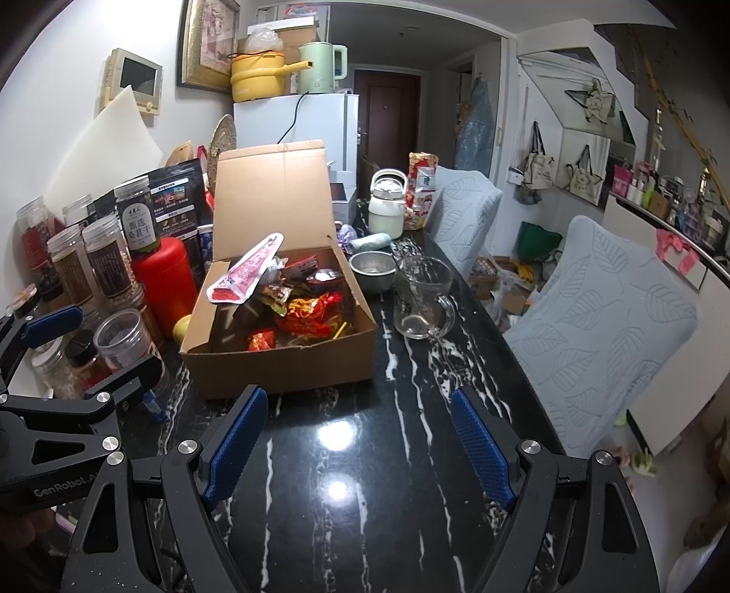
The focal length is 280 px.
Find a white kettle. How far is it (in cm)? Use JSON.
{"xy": [388, 184], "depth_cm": 68.8}
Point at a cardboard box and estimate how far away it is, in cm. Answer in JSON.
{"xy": [274, 188], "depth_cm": 48.9}
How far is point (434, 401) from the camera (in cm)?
34.5
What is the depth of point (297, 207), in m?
0.492
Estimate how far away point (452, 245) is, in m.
0.770
